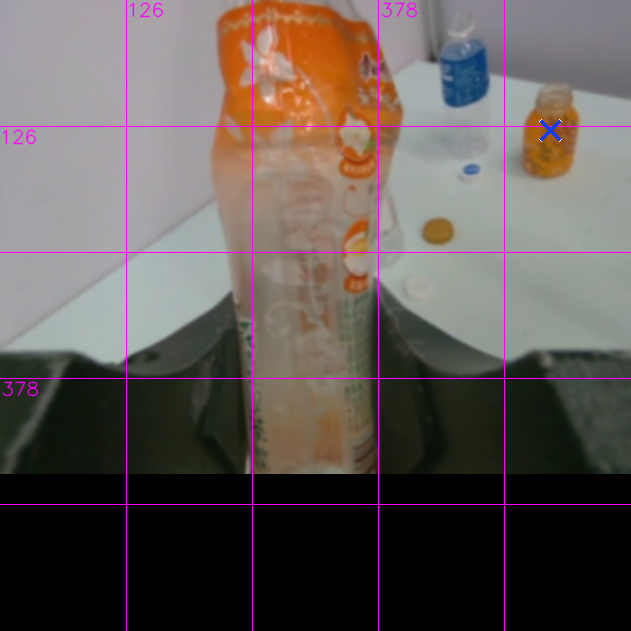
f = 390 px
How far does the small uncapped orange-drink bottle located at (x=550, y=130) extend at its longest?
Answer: 118mm
